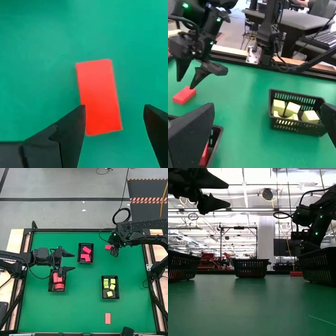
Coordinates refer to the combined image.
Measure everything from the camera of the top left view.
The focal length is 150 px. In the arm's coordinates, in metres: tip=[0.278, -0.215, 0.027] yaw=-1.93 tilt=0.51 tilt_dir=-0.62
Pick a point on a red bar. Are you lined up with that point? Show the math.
Red bar: at (98, 96)
Going straight down, the gripper lands at: (112, 110)
Offset right in the picture ≈ -0.011 m
Offset up in the picture ≈ 0.011 m
Picture right, in the arm's axes = (cos(yaw), sin(yaw)) = (cos(-1.93), sin(-1.93)) = (-0.352, -0.936)
Picture up, in the arm's axes = (-sin(yaw), cos(yaw)) = (0.936, -0.352)
Move = offset right * picture right + offset up * picture up = -0.011 * (-0.352, -0.936) + 0.011 * (0.936, -0.352) = (0.014, 0.006) m
Target = tip + move = (0.278, -0.215) + (0.014, 0.006) = (0.292, -0.209) m
Distance to move = sqrt(0.014^2 + 0.006^2) = 0.015 m
Lined up (within 0.02 m)? 0.015 < 0.02, so yes
